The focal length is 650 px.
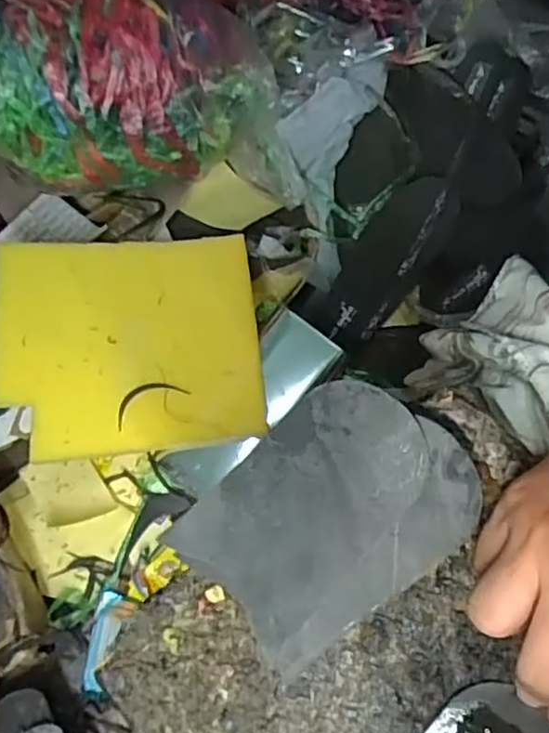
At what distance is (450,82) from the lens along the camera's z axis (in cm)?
79.1

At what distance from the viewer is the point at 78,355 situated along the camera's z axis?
70.2 cm

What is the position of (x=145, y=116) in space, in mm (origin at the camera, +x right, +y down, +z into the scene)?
(-128, -249, 673)

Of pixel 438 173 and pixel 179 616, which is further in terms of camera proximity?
pixel 438 173

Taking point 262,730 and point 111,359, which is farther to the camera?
point 111,359

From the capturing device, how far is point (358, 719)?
312 millimetres

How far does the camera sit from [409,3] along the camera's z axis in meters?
0.804

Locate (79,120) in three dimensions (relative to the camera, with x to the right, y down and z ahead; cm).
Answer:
(-18.7, -23.6, 65.3)

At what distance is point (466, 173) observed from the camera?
79.5 cm

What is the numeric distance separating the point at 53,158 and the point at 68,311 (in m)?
0.154

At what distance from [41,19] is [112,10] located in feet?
0.222

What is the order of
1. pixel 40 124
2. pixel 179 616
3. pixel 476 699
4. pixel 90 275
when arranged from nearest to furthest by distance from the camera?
pixel 476 699 → pixel 179 616 → pixel 40 124 → pixel 90 275

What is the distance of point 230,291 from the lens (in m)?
0.718

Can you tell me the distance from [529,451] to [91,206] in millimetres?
670

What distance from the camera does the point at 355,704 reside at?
314mm

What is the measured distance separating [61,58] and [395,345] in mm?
513

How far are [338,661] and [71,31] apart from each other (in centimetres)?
59.7

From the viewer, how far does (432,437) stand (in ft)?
1.016

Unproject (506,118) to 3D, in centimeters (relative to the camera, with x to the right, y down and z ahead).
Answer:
(29.4, -31.3, 82.1)

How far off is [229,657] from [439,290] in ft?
2.072

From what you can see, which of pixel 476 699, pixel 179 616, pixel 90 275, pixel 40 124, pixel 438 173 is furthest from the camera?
pixel 438 173

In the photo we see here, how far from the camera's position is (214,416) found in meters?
0.681

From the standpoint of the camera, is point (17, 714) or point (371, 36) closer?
point (17, 714)
